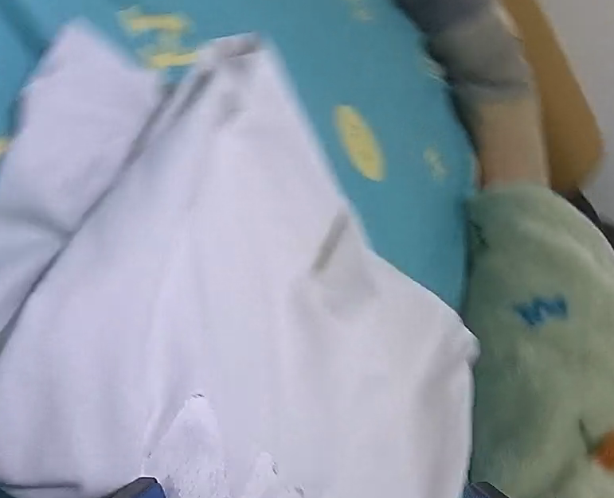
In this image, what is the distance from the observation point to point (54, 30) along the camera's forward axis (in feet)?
0.782

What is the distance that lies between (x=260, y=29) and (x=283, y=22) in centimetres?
4.4

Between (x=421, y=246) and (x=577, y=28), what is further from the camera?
(x=577, y=28)

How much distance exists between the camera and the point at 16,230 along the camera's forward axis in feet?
0.609

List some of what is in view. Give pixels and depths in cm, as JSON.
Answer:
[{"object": "headboard", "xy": [519, 3], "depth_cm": 103.7}]

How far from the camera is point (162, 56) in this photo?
29.8 cm

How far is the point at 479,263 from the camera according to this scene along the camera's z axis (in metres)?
0.618

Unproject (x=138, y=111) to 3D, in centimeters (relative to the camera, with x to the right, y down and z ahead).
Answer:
(-7.2, -6.1, 24.9)

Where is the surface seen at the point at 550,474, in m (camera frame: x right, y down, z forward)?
(0.214, 0.191, 0.462)

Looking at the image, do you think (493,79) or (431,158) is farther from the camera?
(493,79)

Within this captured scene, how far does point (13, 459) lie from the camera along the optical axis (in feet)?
0.435

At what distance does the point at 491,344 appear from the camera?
21.79 inches

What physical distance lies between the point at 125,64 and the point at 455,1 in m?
0.656

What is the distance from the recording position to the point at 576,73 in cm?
116.7

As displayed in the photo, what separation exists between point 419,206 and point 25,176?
16.78 inches

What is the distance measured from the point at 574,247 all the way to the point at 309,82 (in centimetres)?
32.9

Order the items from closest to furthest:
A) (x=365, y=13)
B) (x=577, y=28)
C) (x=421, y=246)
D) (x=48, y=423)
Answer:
(x=48, y=423) → (x=421, y=246) → (x=365, y=13) → (x=577, y=28)

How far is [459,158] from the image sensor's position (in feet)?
2.517
